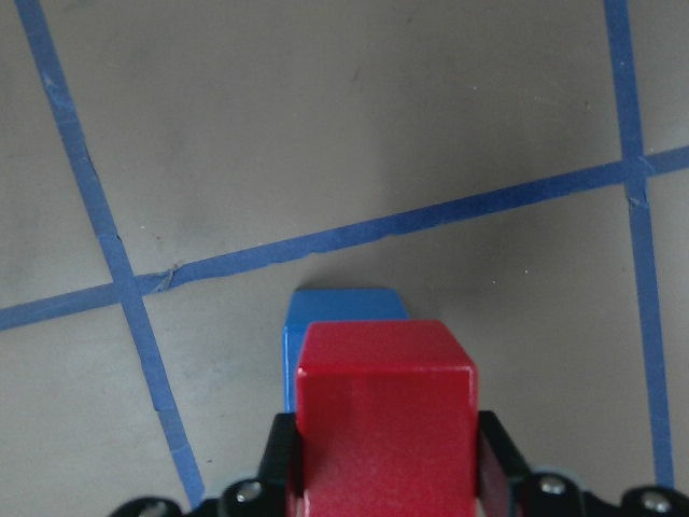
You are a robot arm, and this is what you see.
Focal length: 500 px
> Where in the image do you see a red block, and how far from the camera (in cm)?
(387, 414), 14 centimeters
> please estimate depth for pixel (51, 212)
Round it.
Roughly 22 centimeters.
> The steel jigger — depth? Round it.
Not visible.
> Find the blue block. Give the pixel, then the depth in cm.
(342, 307), 21 centimeters
